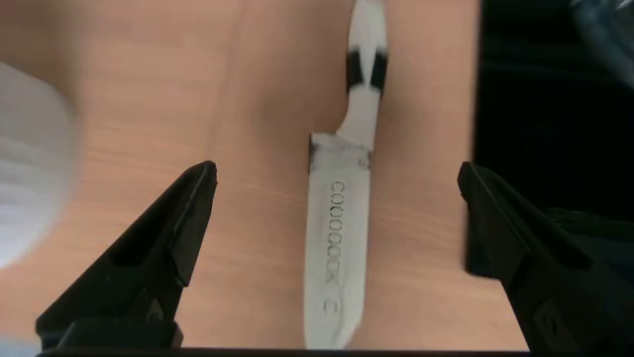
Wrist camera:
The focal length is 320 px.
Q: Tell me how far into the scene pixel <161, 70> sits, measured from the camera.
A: 28.6 centimetres
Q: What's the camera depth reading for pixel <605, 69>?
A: 26.5 centimetres
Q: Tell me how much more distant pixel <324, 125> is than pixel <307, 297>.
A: 3.8 centimetres
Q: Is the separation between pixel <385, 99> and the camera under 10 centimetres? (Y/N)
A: N
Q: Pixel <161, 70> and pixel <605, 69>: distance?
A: 38.1 centimetres
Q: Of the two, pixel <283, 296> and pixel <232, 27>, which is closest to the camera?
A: pixel <283, 296>
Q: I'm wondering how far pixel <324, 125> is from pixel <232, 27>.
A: 13.0 centimetres
